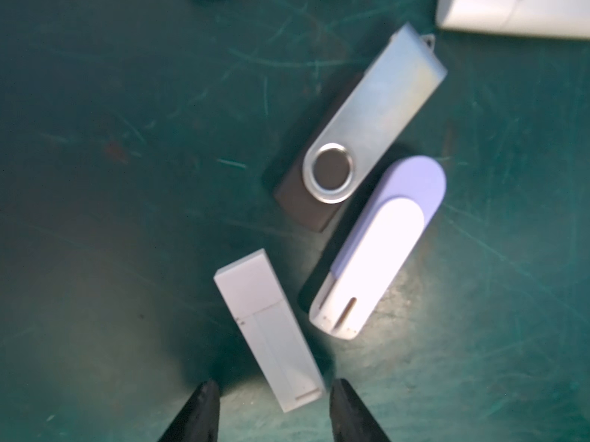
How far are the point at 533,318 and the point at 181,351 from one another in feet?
0.450

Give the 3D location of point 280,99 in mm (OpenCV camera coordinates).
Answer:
(-5, -34, 77)

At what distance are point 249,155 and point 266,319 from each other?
0.052 metres

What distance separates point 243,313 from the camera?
0.086 meters

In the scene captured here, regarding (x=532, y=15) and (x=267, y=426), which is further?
(x=267, y=426)

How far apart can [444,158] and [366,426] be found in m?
0.079

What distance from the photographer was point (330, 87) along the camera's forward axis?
7.8 cm

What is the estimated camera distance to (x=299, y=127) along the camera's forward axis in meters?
0.079

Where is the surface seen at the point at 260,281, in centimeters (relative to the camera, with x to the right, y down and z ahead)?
(-1.2, 2.0, 8.4)

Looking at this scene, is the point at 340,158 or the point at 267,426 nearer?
the point at 340,158

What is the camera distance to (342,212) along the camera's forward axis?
0.284ft

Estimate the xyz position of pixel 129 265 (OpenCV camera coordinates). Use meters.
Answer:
(-0.057, 0.014, 0.082)

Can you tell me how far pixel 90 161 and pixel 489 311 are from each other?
0.149 meters

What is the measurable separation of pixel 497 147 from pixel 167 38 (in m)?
0.105

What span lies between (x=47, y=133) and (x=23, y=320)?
0.063 m

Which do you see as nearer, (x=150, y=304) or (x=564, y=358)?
(x=150, y=304)

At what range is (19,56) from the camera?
0.066 m

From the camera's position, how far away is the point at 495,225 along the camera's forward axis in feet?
0.306

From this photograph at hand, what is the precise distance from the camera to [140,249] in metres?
0.081

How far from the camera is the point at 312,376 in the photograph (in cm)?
9.4

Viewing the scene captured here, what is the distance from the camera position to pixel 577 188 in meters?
0.093
